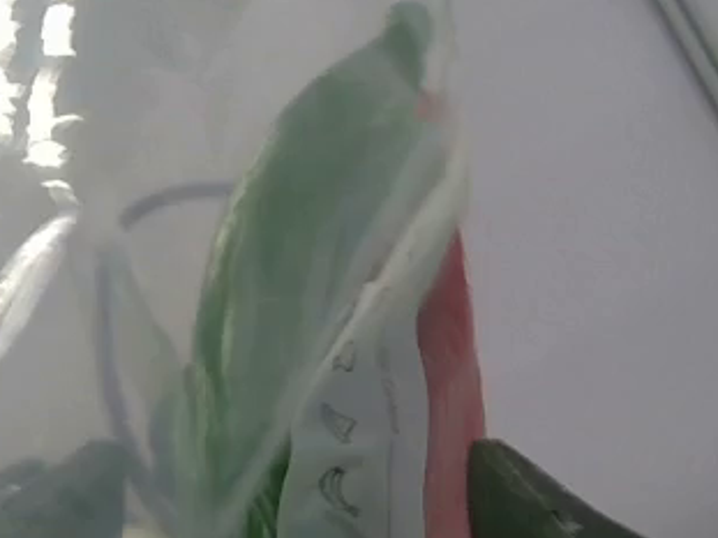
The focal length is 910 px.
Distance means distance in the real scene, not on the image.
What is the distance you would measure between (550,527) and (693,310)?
0.901m

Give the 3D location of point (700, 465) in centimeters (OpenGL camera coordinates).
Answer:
(35.1, -20.2, -93.2)

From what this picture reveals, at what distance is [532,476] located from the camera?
12.9cm

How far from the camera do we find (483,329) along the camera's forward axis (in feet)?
2.960

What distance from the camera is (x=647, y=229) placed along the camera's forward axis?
94.6cm

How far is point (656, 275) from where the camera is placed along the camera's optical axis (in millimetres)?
944

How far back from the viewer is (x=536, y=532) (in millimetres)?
107

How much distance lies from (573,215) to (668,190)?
108 mm

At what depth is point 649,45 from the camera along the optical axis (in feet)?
3.173

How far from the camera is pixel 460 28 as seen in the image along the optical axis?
0.929m

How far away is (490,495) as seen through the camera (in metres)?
0.130

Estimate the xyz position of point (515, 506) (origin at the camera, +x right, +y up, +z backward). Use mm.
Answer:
(21, -31, -118)

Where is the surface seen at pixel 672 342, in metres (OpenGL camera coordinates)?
(0.322, -0.077, -0.940)

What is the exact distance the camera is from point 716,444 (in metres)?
0.938

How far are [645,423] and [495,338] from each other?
18.1cm

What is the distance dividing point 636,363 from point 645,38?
13.28 inches
